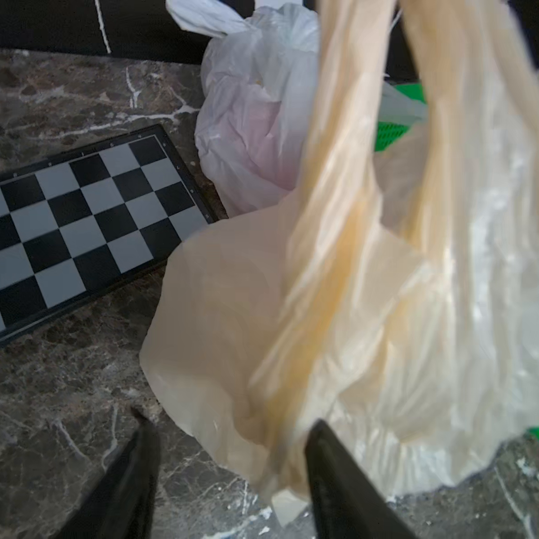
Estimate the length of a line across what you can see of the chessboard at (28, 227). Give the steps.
Real size: about 14.4 cm
Opposite edges: (12, 170), (55, 317)
Size in pixels = sqrt((55 - 12)^2 + (317 - 170)^2) = 153 px
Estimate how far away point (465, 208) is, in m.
0.065
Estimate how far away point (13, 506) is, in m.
0.219
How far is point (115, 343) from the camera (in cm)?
27.6
